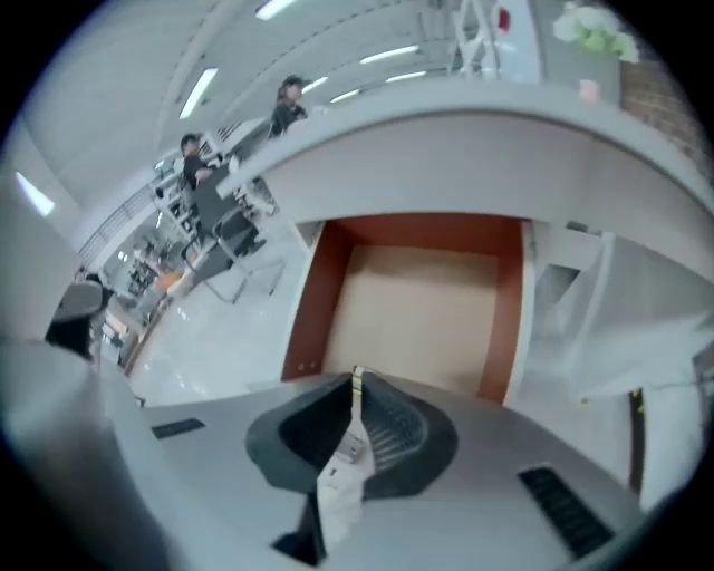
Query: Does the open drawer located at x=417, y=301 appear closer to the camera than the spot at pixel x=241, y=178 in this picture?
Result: no
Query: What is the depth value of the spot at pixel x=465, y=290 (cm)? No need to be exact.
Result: The range from the camera to the spot at pixel x=465, y=290 is 24 centimeters.
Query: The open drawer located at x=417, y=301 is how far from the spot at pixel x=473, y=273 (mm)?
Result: The vector from the spot at pixel x=473, y=273 to the open drawer located at x=417, y=301 has a length of 104 millimeters.
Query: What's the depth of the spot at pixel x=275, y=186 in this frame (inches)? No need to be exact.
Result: The spot at pixel x=275, y=186 lies at roughly 7 inches from the camera.
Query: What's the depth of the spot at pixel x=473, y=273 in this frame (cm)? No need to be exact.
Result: The distance from the camera to the spot at pixel x=473, y=273 is 25 centimeters.
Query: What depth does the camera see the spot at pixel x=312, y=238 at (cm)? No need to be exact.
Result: Along the camera's viewing axis, the spot at pixel x=312, y=238 is 26 centimeters out.
